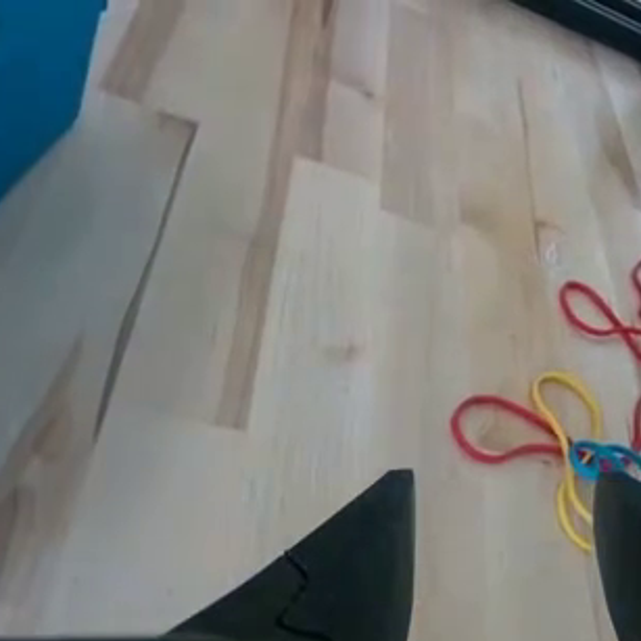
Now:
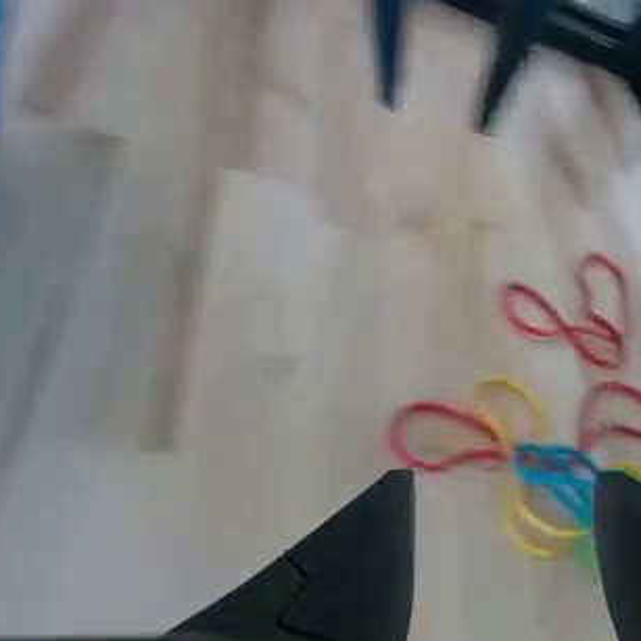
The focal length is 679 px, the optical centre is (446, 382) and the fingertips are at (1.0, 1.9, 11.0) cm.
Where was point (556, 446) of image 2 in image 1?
[610, 444]
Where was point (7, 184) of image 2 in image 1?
[94, 162]
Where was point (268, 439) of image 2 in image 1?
[334, 424]
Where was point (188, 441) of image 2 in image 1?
[259, 422]
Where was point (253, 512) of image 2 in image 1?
[320, 495]
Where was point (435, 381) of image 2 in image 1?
[494, 375]
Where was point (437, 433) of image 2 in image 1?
[496, 426]
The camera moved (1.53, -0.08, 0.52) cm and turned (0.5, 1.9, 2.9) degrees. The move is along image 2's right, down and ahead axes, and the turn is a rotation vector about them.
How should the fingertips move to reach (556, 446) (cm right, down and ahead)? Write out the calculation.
Same point in image 1: (610, 444)
Lens distortion: small
Without the rotation = (610, 444) rotated by (-0.5, -1.9, -2.9) degrees = (590, 442)
Disparity in x = 590 - 556 = 34 px
Pixels from centre = 590 - 446 = 144 px
Depth = (focal length · move right - pixels from centre · move ahead) / disparity = (679 · 1.53 - 144 · 0.52) / 34 = (1038.87 - 74.88) / 34 = 963.99 / 34 = 28.4 cm
Right of the camera = (x - centre x) · depth / focal length = (556 - 446) · 28.4 / 679 = 4.6 cm
Down from the camera = (y - centre y) · depth / focal length = (446 - 382) · 28.4 / 679 = 2.7 cm
Offset = (right, down, depth) - fingertips = (4.6, 2.7, 28.4) - (1.0, 1.9, 11.0) = (3.6, 0.8, 17.4) cm
If I closed now, would that point be between the fingertips? no
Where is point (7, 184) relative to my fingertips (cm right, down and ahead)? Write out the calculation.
Same point in image 1: (94, 162)
Lens distortion: small
Without the rotation = (94, 162) rotated by (-0.5, -1.9, -2.9) degrees = (55, 183)
Disparity in x = 55 - 7 = 48 px
Pixels from centre = 55 - 446 = -391 px
Depth = (focal length · move right - pixels from centre · move ahead) / disparity = (679 · 1.53 - (-391) · 0.52) / 48 = (1038.87 - (-203.32)) / 48 = 1242.19 / 48 = 25.9 cm
Right of the camera ≈ -17.0 cm
Down from the camera ≈ -7.6 cm
Offset = (right, down, depth) - fingertips = (-17.0, -7.6, 25.9) - (1.0, 1.9, 11.0) = (-18.0, -9.5, 14.9) cm
If I closed now, would that point be between the fingertips? no
